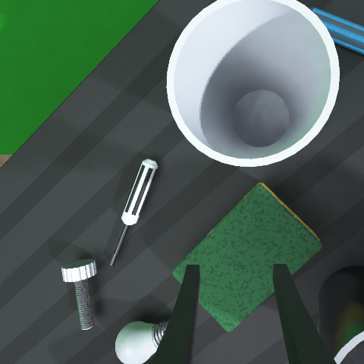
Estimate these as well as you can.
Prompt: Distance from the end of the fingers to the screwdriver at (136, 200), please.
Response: 0.107 metres from the fingertips.

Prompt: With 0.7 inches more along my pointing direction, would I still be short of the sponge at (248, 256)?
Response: yep

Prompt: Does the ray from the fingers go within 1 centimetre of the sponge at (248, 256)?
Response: nope

